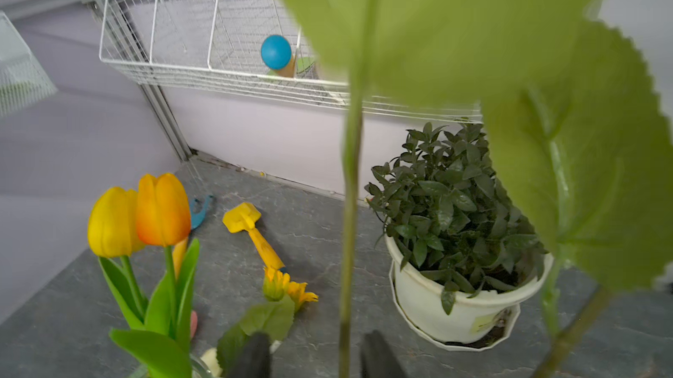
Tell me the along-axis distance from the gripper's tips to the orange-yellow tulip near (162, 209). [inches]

3.6 in

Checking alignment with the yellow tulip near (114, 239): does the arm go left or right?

Left

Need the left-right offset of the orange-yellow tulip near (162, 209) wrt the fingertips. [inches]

3.8 in to the left

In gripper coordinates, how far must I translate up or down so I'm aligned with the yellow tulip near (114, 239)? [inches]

1.0 in down

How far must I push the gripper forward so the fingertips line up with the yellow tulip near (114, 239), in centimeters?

9.0 cm

